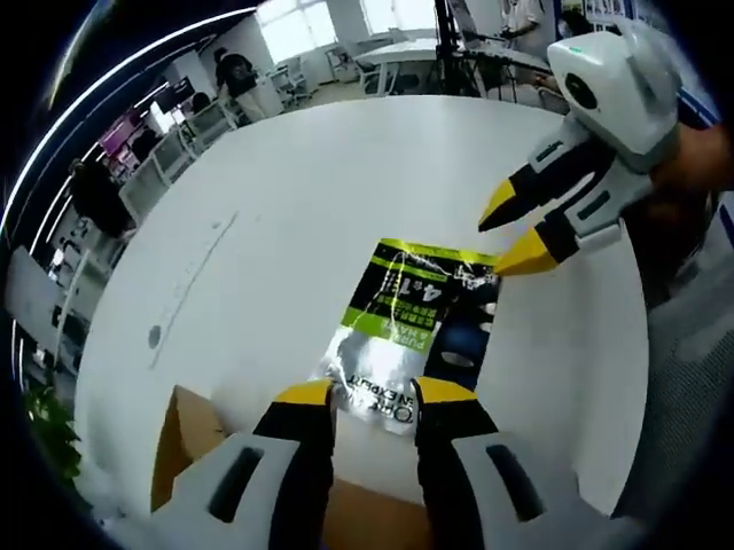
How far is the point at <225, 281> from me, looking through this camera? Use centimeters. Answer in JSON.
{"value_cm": 26.1}

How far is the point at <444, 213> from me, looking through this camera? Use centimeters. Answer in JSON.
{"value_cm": 24.3}

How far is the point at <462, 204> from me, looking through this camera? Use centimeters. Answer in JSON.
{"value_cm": 24.6}

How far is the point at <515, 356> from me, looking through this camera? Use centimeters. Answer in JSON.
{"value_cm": 15.6}

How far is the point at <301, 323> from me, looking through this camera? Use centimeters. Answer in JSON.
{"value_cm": 21.0}

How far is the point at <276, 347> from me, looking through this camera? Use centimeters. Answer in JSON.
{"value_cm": 20.1}

